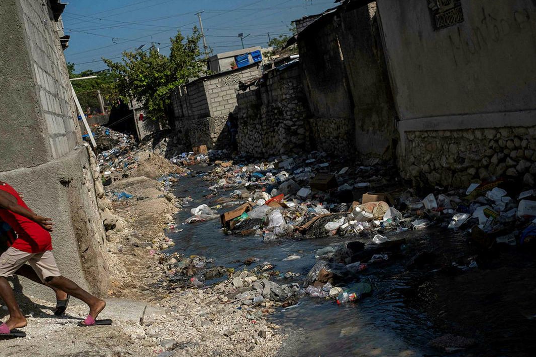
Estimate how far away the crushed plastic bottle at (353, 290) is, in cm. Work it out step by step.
Edge pixels: (336, 300), (371, 285)
Actual size: about 35.1 cm
Size in the image = sqrt((371 - 336)^2 + (300 - 285)^2) = 38 px
Focal length: about 610 px
Depth = focal length * actual size / size in the image = 610 * 35.1 / 38 = 563.4 cm
